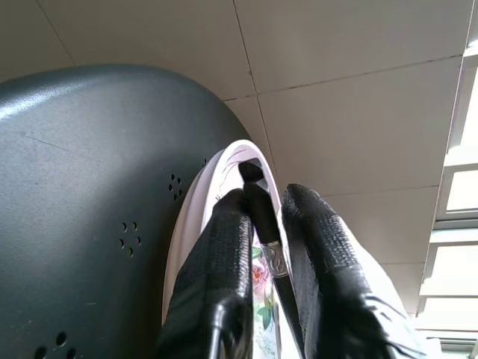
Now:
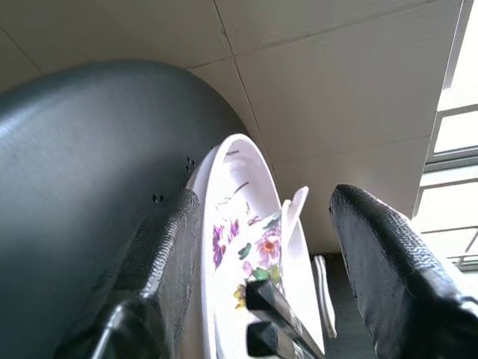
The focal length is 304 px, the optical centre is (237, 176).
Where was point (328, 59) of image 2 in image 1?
[340, 104]
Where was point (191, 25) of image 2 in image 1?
[224, 64]
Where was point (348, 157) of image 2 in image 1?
[357, 199]
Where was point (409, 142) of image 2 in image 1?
[417, 190]
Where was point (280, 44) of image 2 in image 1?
[298, 87]
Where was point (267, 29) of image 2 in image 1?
[288, 73]
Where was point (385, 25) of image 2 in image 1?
[392, 79]
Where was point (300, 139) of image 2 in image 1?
[312, 176]
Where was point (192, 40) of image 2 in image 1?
[223, 77]
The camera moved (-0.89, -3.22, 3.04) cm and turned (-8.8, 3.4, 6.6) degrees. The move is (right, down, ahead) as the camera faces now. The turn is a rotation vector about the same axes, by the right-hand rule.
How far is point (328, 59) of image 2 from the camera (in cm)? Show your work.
In image 1: (340, 104)
Lens distortion: small
With the camera's turn undone = (340, 104) rotated by (8.8, -3.4, -6.6) degrees = (313, 43)
Disparity in y = 43 − 59 = -16 px
Pixels from centre = 43 − 176 = -133 px
Depth = (focal length × move down − pixels from centre × move ahead) / disparity = (304 × (-3.22) − (-133) × 3.04) / (-16) = (-978.88 − (-404.32)) / (-16) = -574.56 / (-16) = 35.9 cm
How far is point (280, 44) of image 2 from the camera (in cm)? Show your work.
In image 1: (298, 87)
Lens distortion: small
With the camera's turn undone = (298, 87) rotated by (8.8, -3.4, -6.6) degrees = (269, 29)
Disparity in y = 29 − 44 = -15 px
Pixels from centre = 29 − 176 = -147 px
Depth = (focal length × move down − pixels from centre × move ahead) / disparity = (304 × (-3.22) − (-147) × 3.04) / (-15) = (-978.88 − (-446.88)) / (-15) = -532 / (-15) = 35.5 cm
